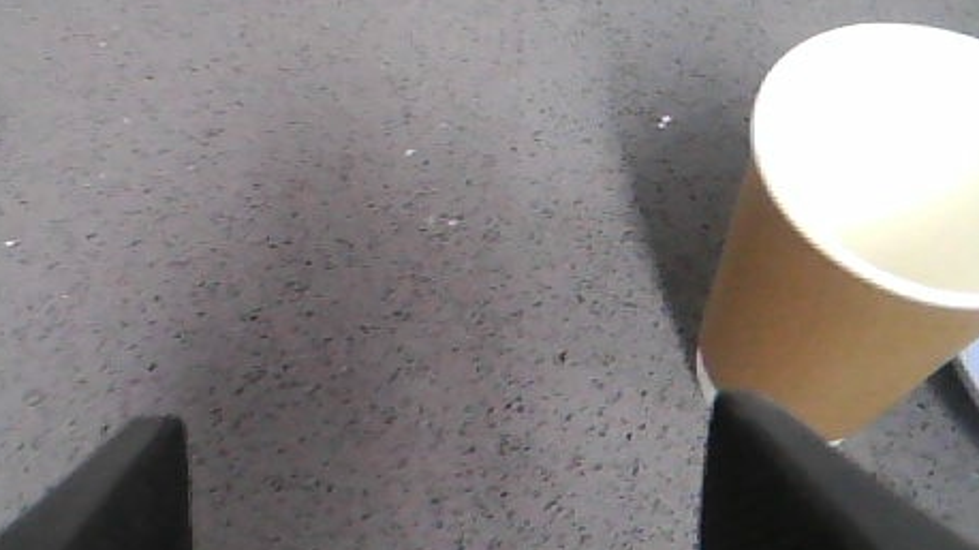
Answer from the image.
right of the claw: the cup at pixel (928, 187)? Answer in JSON.
Answer:
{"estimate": true}
Along the line the hand is pointing, how far ahead of the fingertips does the cup at pixel (928, 187) lie in cm? Answer in JSON.
Answer:
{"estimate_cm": 18.7}
